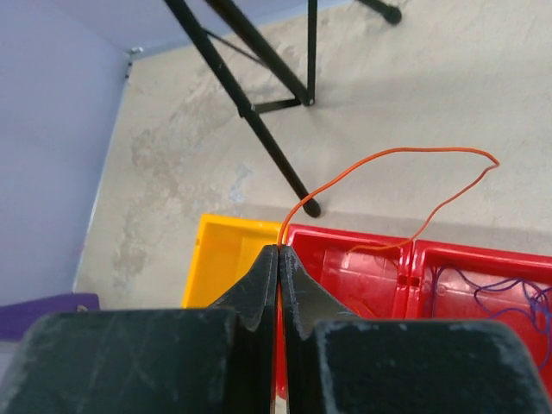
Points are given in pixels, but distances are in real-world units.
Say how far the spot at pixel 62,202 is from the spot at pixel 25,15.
About 338 millimeters.
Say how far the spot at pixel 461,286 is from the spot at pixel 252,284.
About 287 millimeters.
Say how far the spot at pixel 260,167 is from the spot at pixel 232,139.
About 78 millimeters.
